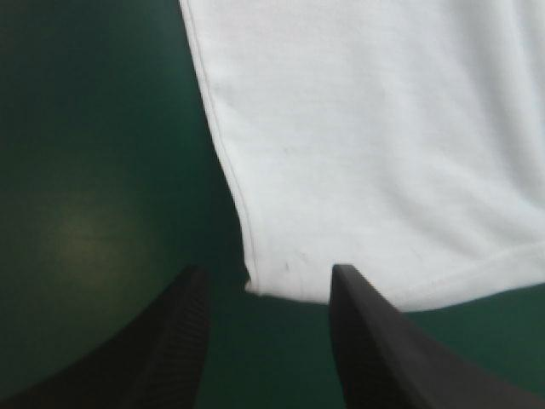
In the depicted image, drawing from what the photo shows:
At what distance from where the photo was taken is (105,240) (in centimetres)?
19.0

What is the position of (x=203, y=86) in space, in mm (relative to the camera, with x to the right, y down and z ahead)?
(-28, -42, 182)

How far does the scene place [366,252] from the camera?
198mm

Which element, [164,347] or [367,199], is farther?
[367,199]

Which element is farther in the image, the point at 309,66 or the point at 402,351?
the point at 309,66

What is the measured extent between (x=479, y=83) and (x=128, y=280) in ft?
0.603

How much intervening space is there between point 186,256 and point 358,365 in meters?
0.118

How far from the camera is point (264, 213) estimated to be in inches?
7.47

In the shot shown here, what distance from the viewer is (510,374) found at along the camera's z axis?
220 millimetres

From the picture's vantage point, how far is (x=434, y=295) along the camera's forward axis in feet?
0.675

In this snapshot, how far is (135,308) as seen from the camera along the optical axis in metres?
0.196

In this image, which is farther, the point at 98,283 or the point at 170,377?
the point at 98,283

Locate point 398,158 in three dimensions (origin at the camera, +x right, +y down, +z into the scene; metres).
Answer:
(0.059, -0.011, 0.192)

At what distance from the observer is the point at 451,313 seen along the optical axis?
211mm

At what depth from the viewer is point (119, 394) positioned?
61 mm

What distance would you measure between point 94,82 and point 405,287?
0.555 ft

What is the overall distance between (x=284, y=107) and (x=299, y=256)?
6.8 centimetres

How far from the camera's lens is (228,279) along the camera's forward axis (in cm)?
19.7

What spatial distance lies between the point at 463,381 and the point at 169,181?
5.77 inches

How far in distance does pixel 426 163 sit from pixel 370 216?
36 millimetres

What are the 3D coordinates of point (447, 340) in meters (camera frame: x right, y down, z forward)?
(0.090, 0.079, 0.214)
